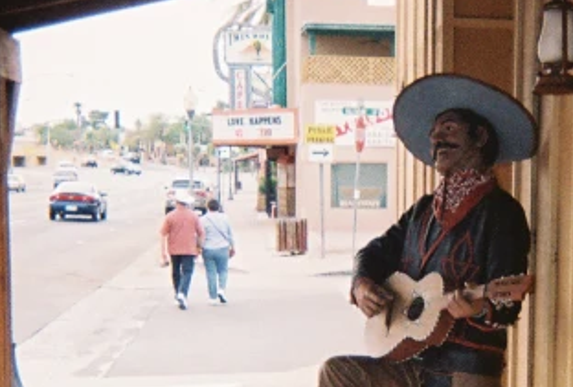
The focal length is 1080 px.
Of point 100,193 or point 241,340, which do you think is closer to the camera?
point 241,340

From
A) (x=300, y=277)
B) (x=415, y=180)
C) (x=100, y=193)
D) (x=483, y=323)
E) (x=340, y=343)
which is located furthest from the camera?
(x=100, y=193)

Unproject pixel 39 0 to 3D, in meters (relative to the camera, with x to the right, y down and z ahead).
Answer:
(-1.34, -1.05, 6.36)

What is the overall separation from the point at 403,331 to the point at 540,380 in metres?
0.64

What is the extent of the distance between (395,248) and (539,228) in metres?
0.61

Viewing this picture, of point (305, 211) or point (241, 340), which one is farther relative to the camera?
point (305, 211)

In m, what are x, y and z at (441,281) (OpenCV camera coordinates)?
(0.58, 0.33, 4.00)

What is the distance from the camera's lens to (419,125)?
4489mm

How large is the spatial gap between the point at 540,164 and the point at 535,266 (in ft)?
1.36

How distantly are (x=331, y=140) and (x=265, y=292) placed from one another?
4229 mm

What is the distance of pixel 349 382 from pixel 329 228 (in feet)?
85.6

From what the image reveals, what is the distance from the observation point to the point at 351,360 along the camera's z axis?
4.01 metres

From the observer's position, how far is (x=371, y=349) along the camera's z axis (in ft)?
13.5

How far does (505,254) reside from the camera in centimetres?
392

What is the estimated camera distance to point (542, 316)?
4.21 meters

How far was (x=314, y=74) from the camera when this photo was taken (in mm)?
29290

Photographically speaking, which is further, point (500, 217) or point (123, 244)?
point (123, 244)

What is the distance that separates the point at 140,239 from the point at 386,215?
672 centimetres

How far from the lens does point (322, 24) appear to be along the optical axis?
1136 inches

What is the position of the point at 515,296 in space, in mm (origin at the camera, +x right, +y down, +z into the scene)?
(810, 364, 3775)

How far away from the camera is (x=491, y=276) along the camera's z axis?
3.92 m

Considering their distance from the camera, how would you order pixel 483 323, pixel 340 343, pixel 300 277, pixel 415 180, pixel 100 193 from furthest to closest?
pixel 100 193 → pixel 300 277 → pixel 340 343 → pixel 415 180 → pixel 483 323

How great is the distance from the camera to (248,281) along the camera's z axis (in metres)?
19.1
